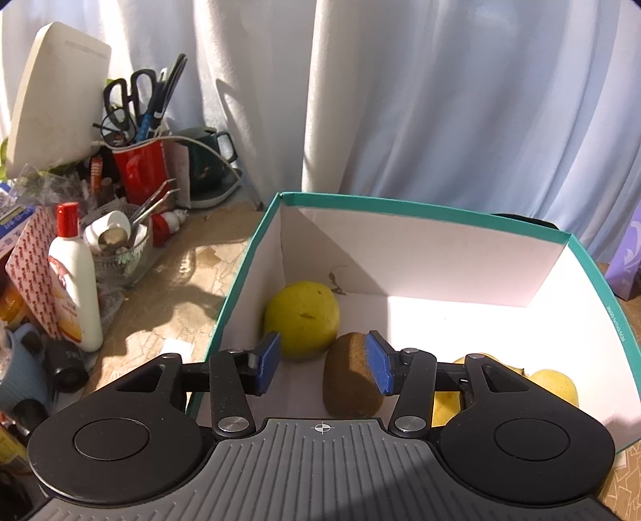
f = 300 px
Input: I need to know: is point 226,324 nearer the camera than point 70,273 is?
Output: yep
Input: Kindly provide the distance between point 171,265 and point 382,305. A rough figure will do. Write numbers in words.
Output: twenty-five centimetres
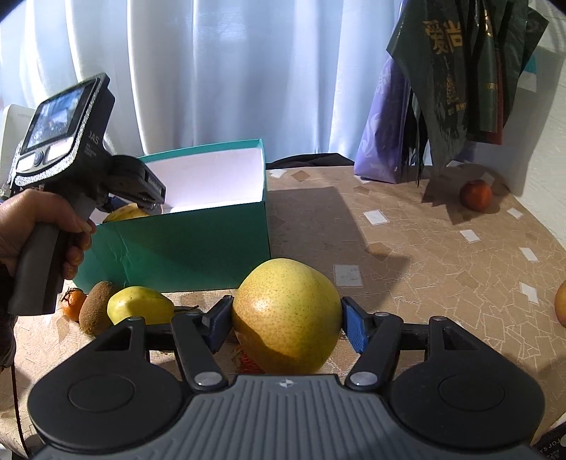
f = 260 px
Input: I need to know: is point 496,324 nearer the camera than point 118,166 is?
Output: nope
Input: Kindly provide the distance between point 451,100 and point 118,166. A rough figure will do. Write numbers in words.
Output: forty-four centimetres
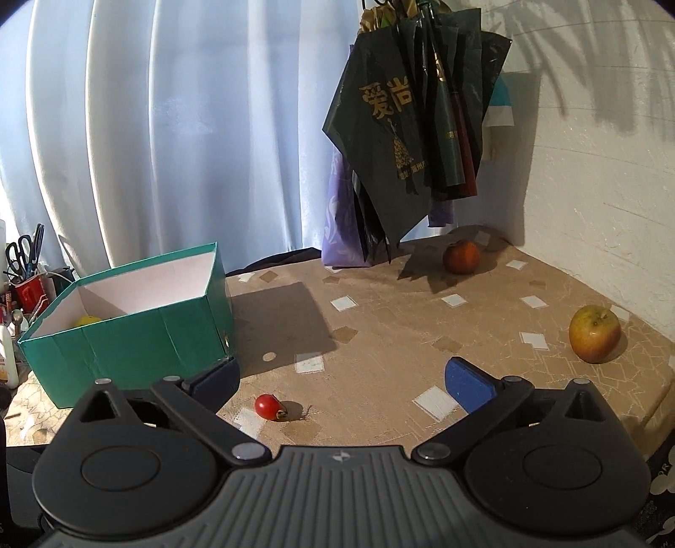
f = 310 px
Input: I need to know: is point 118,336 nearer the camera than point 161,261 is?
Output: yep
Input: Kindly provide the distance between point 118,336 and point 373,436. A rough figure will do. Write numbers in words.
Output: twenty-eight centimetres
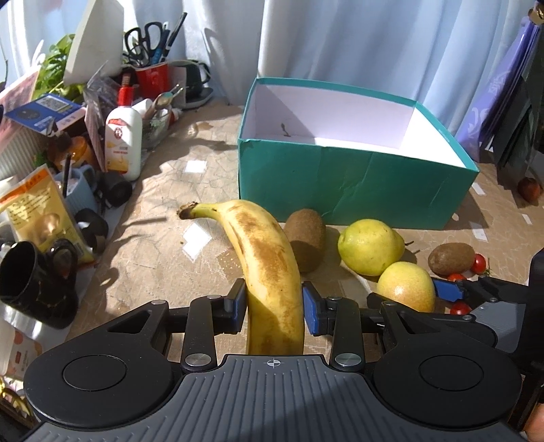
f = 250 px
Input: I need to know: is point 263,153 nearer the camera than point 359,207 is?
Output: yep
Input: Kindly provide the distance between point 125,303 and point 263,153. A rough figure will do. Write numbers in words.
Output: twenty-one centimetres
